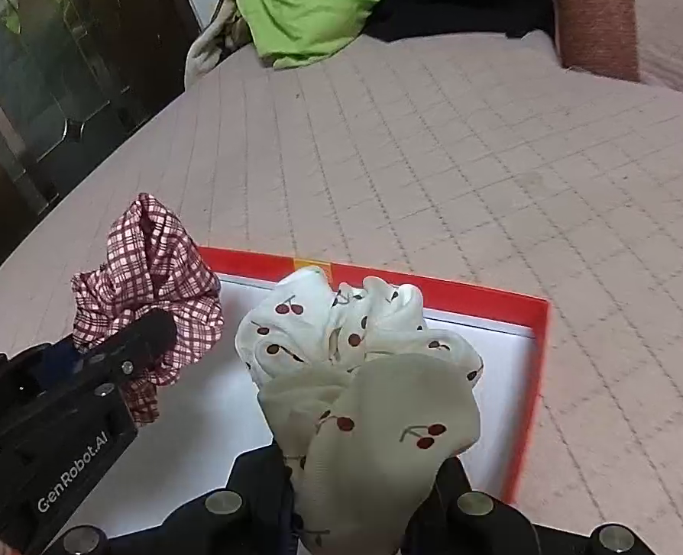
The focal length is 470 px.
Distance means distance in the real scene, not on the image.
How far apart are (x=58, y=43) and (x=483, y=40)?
81.7 cm

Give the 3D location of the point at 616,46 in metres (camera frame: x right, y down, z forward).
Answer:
(0.307, -0.261, 0.414)

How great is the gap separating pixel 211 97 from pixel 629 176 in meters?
0.530

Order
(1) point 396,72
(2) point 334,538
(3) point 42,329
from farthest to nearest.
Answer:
(1) point 396,72 > (3) point 42,329 > (2) point 334,538

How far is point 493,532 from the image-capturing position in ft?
0.220

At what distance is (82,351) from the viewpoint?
0.181 meters

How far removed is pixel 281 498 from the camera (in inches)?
3.22

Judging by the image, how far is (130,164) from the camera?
548 millimetres

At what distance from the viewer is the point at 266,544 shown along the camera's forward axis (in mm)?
70

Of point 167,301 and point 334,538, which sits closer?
point 334,538

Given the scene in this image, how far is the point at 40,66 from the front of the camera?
736mm

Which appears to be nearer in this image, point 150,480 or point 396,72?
point 150,480

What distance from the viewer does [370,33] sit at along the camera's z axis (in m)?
0.572

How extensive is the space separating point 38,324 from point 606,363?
0.435 metres

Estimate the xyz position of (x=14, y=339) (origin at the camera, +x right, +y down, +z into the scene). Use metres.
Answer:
(-0.303, 0.055, 0.356)

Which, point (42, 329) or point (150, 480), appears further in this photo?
point (42, 329)

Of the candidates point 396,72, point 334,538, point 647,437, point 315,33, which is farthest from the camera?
point 315,33

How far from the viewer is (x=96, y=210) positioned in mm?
484

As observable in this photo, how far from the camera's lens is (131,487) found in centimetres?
21.6

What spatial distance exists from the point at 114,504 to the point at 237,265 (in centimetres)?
17.0

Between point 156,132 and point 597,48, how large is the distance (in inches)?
22.52

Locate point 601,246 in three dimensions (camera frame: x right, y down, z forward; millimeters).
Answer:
(163, -20, 262)

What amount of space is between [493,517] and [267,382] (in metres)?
0.067
